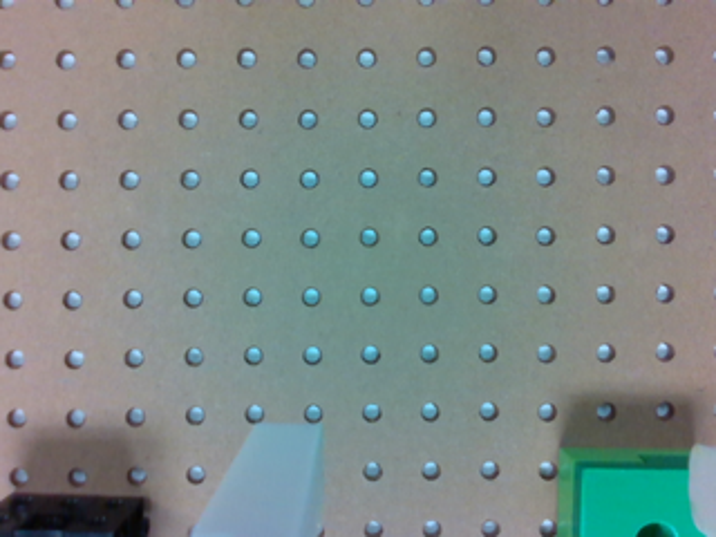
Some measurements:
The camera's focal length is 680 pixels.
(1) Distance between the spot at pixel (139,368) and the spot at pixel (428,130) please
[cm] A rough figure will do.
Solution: 16
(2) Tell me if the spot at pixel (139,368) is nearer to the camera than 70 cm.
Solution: yes
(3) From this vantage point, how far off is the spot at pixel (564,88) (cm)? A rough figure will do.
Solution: 30
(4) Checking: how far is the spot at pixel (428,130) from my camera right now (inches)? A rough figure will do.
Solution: 12
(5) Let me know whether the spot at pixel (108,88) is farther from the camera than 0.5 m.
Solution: no
